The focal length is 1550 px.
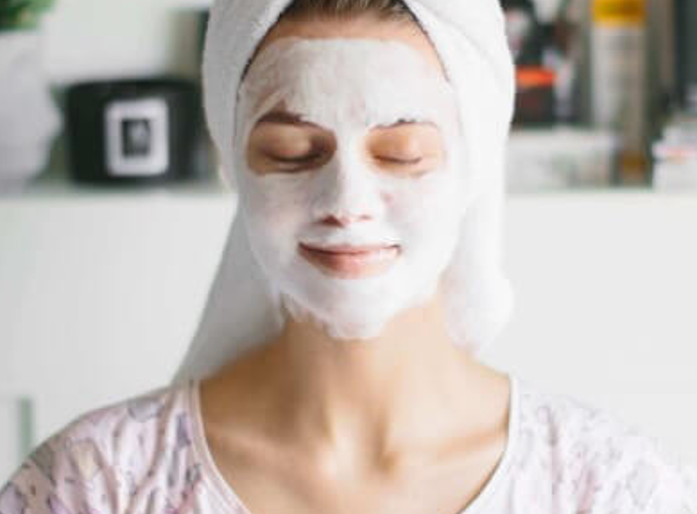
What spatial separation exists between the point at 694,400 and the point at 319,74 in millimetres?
827

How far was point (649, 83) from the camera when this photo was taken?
187cm

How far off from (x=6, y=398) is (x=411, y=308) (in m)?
0.74

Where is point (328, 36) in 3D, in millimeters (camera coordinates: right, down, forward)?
(-14, -152, 1071)

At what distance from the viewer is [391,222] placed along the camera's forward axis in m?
1.08

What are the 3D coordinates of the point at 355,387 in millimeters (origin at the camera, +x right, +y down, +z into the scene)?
(5, 99, 1169)

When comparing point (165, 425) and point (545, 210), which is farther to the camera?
point (545, 210)

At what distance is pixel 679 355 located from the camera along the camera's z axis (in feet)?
5.62

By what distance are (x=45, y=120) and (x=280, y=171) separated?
0.70 metres

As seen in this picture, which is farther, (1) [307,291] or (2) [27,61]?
(2) [27,61]

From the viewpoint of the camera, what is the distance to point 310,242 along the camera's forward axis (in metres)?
1.08

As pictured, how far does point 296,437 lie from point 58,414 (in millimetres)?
615

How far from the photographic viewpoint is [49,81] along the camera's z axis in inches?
72.4

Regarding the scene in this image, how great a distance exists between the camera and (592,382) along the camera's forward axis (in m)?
1.72

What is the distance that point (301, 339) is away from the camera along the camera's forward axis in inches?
45.5

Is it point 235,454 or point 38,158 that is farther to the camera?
point 38,158

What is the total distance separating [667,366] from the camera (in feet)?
5.63

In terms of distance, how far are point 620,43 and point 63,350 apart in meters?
0.72

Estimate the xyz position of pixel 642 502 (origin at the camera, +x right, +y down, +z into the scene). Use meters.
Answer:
(0.23, 0.19, 1.21)

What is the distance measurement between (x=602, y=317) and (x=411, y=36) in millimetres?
708

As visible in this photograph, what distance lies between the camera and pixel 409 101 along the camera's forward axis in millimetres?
1065
